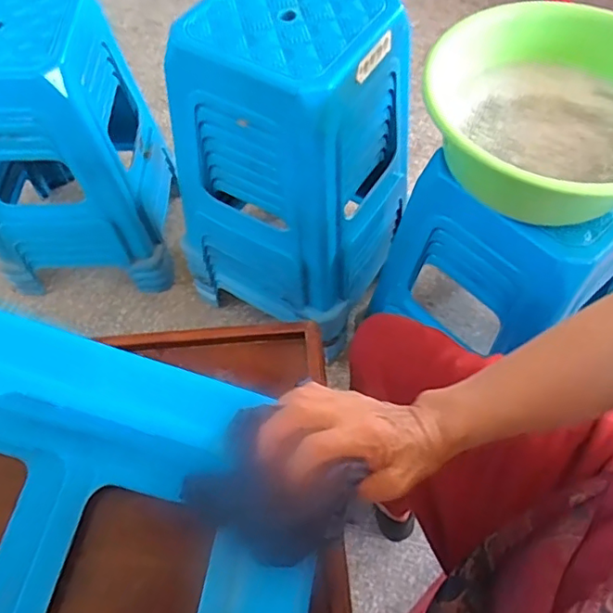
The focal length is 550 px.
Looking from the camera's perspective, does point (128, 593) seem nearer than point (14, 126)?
Yes

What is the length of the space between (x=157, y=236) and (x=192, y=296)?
0.162 m

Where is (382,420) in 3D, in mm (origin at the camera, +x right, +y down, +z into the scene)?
(55, 83, 395)

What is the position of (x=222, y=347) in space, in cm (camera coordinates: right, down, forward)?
(-12.3, 6.1, 80.4)

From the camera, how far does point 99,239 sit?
1.229 meters

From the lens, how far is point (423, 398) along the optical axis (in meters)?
0.442

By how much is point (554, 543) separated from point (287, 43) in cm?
70.5

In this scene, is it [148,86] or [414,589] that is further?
[148,86]

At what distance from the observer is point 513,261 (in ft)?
2.496

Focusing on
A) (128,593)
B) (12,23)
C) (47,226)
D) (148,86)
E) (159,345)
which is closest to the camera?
(128,593)

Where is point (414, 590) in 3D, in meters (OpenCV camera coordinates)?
(0.200, 0.530, 0.992)

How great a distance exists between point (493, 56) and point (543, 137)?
15.9 cm

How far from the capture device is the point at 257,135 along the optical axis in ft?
2.755

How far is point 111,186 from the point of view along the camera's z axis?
3.751 ft

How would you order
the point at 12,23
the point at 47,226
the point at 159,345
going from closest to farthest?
1. the point at 159,345
2. the point at 12,23
3. the point at 47,226

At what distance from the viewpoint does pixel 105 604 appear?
0.628 m

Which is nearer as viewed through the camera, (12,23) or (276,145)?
(276,145)

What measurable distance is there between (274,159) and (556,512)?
2.066 feet

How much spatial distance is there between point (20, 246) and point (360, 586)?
3.367ft

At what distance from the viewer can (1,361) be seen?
42.7 centimetres

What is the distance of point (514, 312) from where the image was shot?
810mm

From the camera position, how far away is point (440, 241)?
0.852 m

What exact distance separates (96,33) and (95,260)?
473 mm
